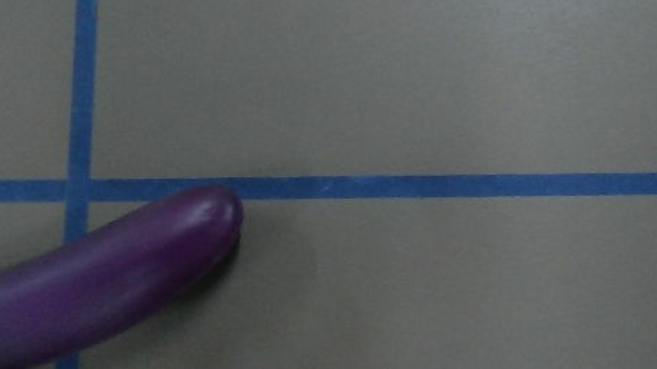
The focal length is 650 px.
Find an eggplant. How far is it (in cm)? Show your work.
Position in the image: (31, 314)
Edge pixels: (77, 242), (116, 333)
Apparent span = sqrt((116 - 77)**2 + (333 - 242)**2) = 99 px
True span ~ 4.0 cm
Distance = focal length * true span / apparent span = 650 * 4.0 / 99 = 26.3 cm
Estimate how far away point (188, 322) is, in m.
0.286
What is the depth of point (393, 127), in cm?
30.0
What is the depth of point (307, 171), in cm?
29.7
